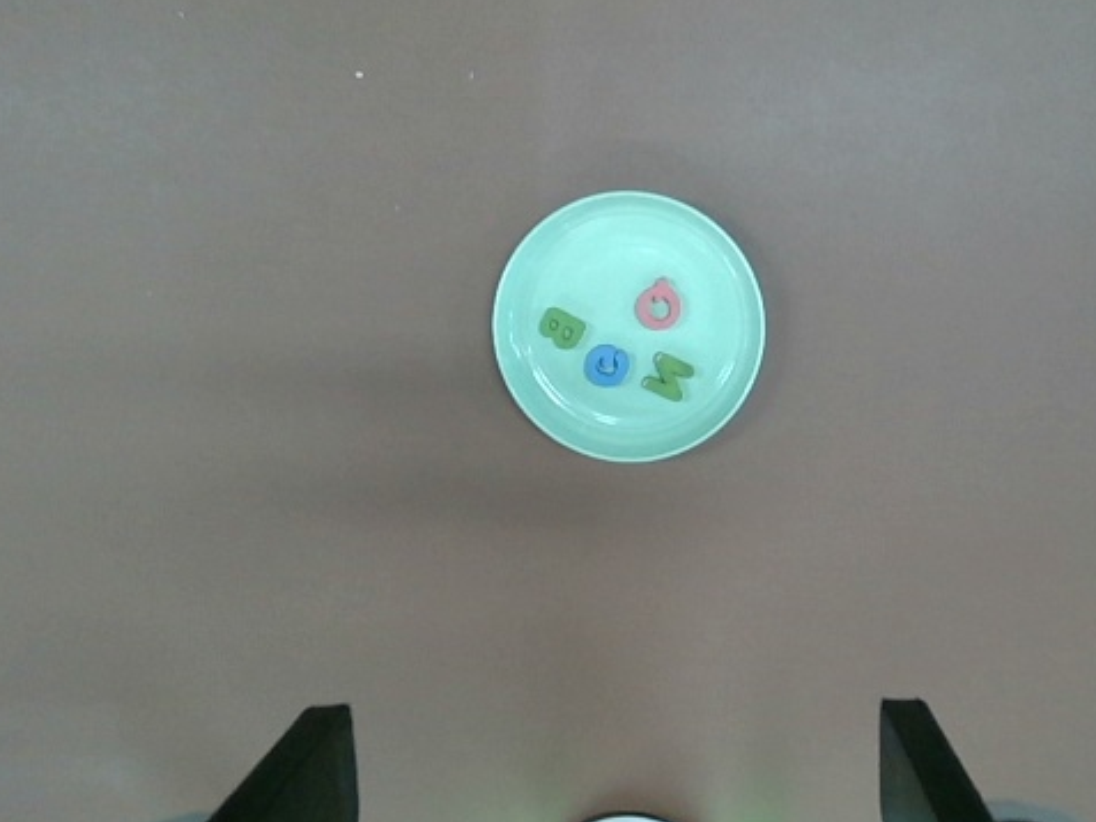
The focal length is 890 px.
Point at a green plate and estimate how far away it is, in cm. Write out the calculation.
Pixel: (628, 311)
Endpoints: (492, 326), (763, 326)
Apparent span = 763 - 492 = 271 px
Physical span ≈ 19.8 cm
Distance from the camera = focal length * physical span / apparent span = 890 * 19.8 / 271 = 65.0 cm
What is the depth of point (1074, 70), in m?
0.626
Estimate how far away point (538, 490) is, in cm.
69.8
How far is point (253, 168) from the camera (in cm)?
65.5
